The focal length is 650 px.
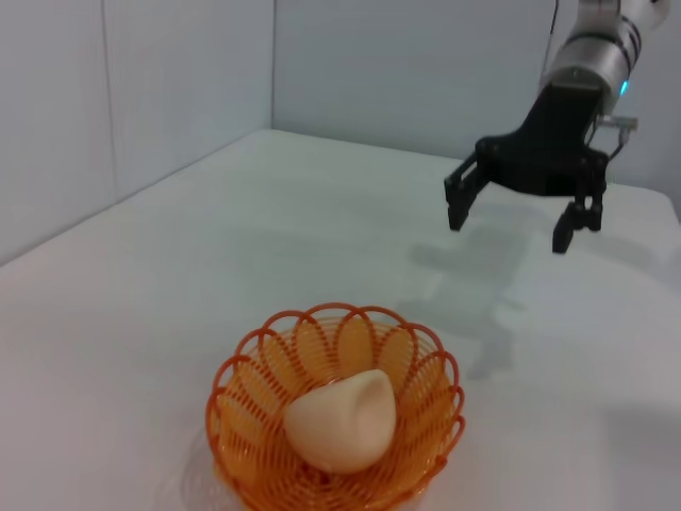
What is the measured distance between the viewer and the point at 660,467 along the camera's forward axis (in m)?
0.405

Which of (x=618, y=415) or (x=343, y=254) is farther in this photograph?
(x=343, y=254)

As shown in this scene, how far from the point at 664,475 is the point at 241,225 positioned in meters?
0.430

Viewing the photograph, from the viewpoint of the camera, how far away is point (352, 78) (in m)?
0.943

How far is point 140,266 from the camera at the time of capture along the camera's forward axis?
569mm

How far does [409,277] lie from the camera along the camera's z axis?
591mm

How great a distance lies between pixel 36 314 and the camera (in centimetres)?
49.0

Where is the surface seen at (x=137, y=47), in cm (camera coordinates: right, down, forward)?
(-19.2, -20.7, 64.3)

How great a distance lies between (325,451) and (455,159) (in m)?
0.654

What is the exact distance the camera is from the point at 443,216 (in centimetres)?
72.4

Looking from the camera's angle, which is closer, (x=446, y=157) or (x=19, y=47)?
(x=19, y=47)

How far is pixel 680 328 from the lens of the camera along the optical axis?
55.2 cm

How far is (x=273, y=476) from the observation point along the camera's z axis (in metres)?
0.368

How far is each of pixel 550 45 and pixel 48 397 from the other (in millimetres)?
730

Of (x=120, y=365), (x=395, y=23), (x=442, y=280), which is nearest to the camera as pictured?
(x=120, y=365)

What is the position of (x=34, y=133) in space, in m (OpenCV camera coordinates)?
(-0.247, -0.103, 0.542)

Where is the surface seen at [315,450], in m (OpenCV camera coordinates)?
(-0.010, 0.108, 0.363)

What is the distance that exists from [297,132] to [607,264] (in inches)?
20.49

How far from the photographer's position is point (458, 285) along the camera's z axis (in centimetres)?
58.5

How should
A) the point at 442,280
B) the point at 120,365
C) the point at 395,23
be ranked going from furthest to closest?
the point at 395,23, the point at 442,280, the point at 120,365

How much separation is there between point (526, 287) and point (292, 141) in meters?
0.456

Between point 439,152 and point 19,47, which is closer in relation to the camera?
point 19,47

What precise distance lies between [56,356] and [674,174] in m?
0.785
